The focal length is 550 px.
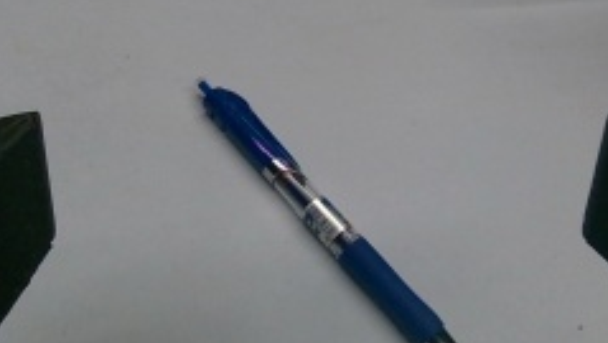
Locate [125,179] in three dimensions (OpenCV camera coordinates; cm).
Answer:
(-6.5, 0.3, 20.1)

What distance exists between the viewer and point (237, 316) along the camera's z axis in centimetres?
17.9

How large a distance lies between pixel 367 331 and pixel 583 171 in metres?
0.140

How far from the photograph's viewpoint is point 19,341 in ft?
0.522

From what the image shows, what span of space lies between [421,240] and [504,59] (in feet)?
0.463

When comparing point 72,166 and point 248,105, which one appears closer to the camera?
point 72,166

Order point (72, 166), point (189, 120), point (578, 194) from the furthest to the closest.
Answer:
point (578, 194)
point (189, 120)
point (72, 166)

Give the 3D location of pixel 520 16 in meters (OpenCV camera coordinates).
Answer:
(0.132, -0.095, 0.335)

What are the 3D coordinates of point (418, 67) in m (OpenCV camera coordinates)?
(0.058, -0.053, 0.281)

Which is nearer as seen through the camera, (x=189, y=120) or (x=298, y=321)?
(x=298, y=321)

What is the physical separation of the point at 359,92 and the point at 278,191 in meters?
0.073

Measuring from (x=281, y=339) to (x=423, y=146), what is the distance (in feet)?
0.363

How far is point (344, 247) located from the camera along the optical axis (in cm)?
19.4

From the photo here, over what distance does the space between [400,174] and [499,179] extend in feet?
0.151

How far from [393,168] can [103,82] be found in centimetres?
12.7

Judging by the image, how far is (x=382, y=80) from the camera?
26.8cm

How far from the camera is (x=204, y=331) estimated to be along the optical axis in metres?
0.173

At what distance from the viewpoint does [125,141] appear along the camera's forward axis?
0.693 ft

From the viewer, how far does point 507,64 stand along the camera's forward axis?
0.299 metres

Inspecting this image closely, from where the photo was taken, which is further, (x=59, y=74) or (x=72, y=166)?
(x=59, y=74)

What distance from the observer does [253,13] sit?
0.915 feet

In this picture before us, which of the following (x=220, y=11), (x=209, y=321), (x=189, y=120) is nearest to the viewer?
(x=209, y=321)

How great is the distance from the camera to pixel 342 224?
0.651ft
